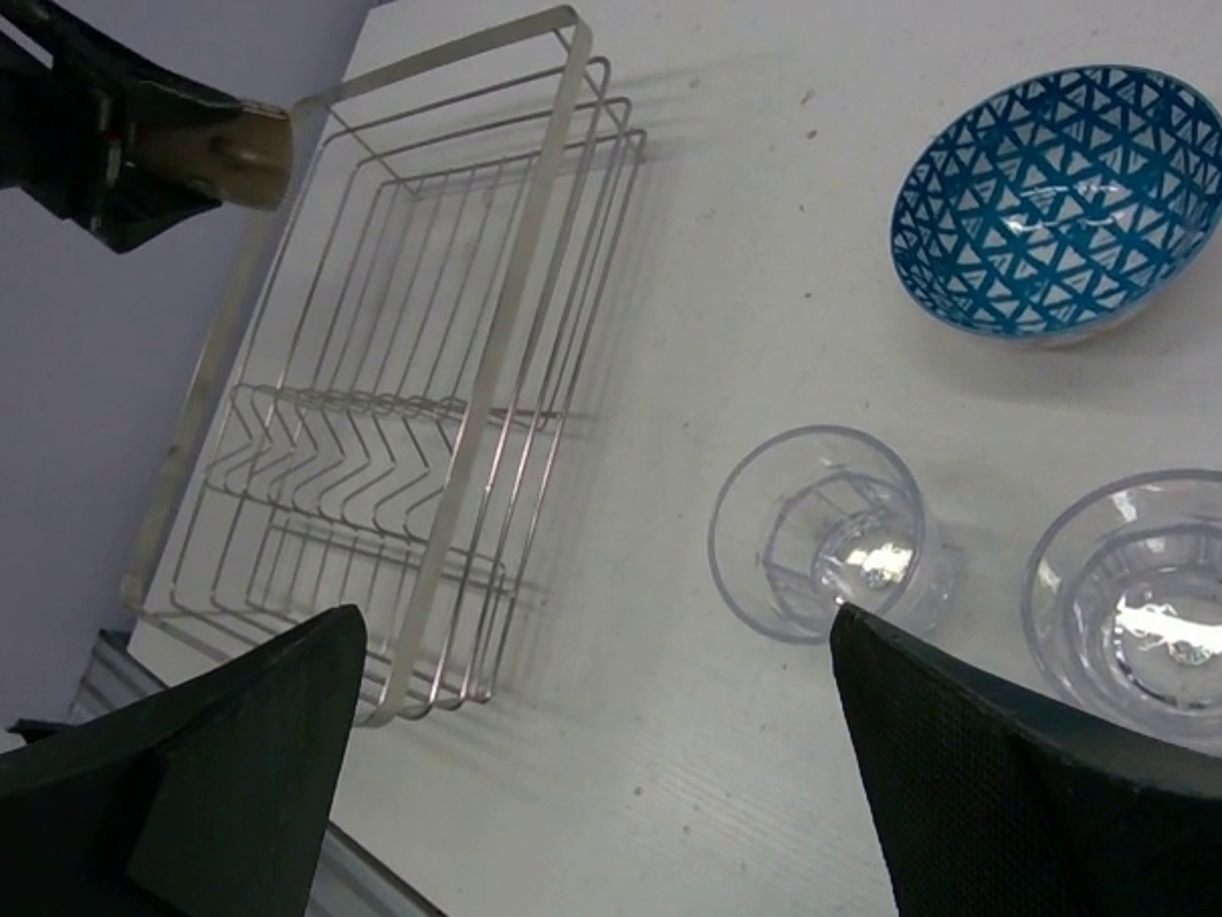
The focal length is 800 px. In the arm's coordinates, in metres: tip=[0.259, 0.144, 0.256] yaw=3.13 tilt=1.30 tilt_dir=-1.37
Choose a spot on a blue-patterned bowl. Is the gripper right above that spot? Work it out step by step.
Blue-patterned bowl: at (1071, 192)
Going straight down, the gripper lands at: (932, 700)
Error right in the picture ≈ 0.091 m
Error up in the picture ≈ 0.208 m
Picture right, in the arm's axes = (cos(yaw), sin(yaw)) = (cos(3.13), sin(3.13)) = (-1.000, 0.012)
Picture up, in the arm's axes = (-sin(yaw), cos(yaw)) = (-0.012, -1.000)
Move = error right × picture right + error up × picture up = 0.091 × (-1.000, 0.012) + 0.208 × (-0.012, -1.000) = (-0.093, -0.207) m
Goal = tip + move = (0.259, 0.144) + (-0.093, -0.207) = (0.166, -0.063) m
Length of the move = √((-0.093)² + (-0.207)²) = 0.227 m
Lined up (within 0.02 m)? 0.227 ≥ 0.02, so no
